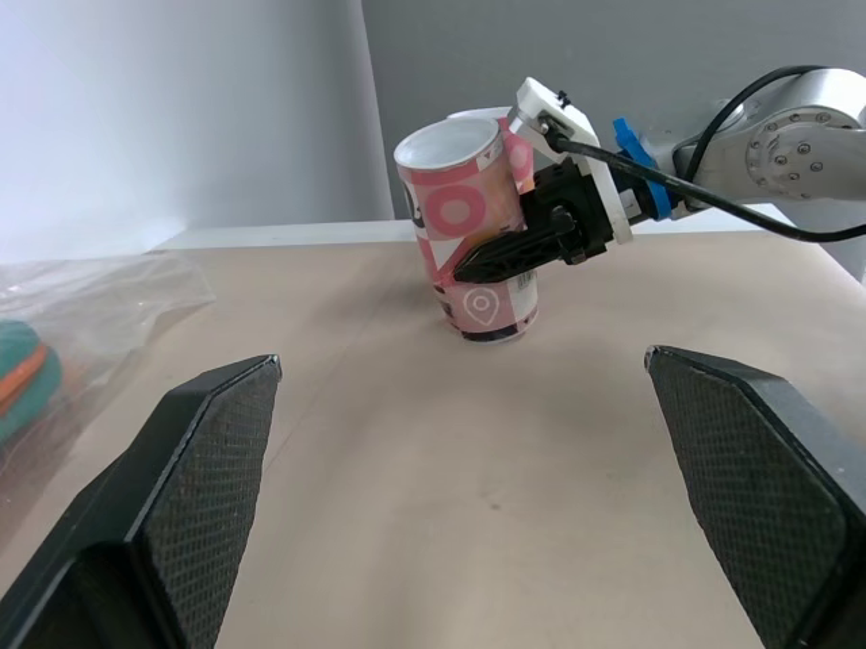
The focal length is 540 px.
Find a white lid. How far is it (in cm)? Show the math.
Location: (443, 145)
Edges: (397, 160), (498, 127)
Span in pixels = √((498 − 397)² + (160 − 127)²) = 106 px
Physical span ≈ 6.5 cm
Depth = focal length × physical span / span in pixels = 540 × 6.5 / 106 = 33.1 cm
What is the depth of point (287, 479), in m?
0.283
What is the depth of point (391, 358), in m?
0.376
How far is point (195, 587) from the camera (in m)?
0.066
